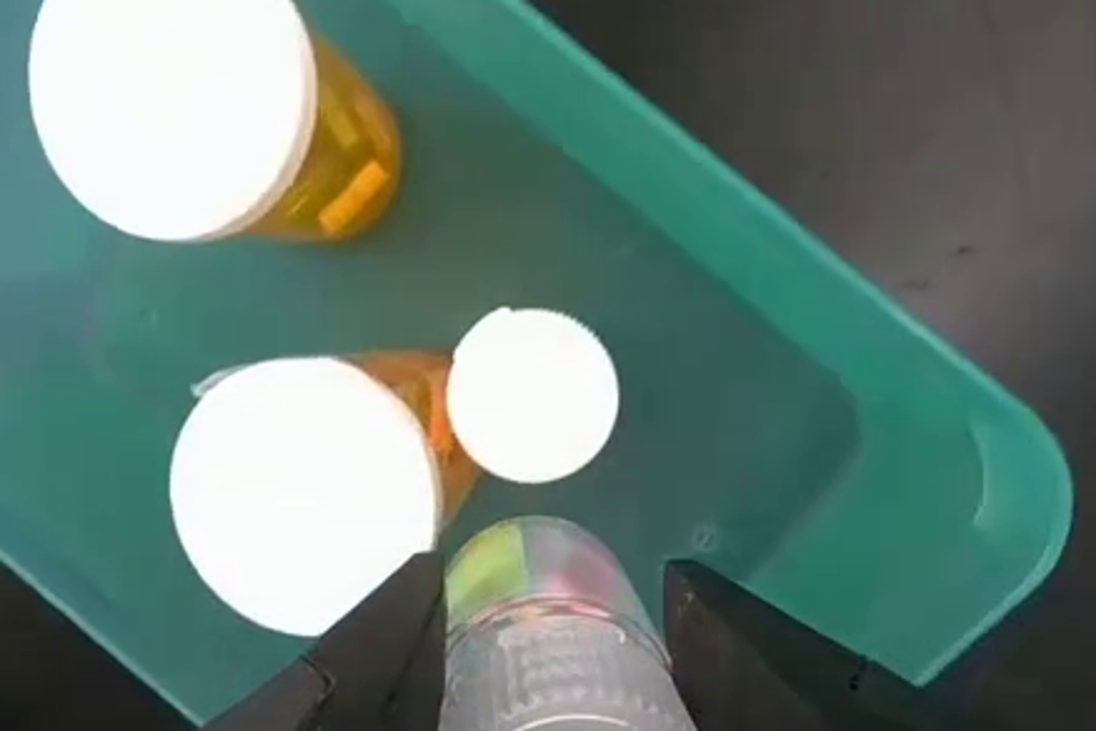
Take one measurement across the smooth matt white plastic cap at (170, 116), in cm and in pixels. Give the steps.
True size ≈ 4.3 cm
Edge pixels: (33, 116), (314, 116)
Size in pixels = 314 - 33 = 281 px
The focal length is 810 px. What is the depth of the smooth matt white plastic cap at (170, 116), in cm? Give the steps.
Depth = focal length * true size / size in pixels = 810 * 4.3 / 281 = 12.4 cm
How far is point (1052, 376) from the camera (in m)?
0.17
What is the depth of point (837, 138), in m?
0.17
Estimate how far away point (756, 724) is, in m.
0.08
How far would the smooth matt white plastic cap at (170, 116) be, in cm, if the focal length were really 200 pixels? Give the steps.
Depth = focal length * true size / size in pixels = 200 * 4.3 / 281 = 3.1 cm
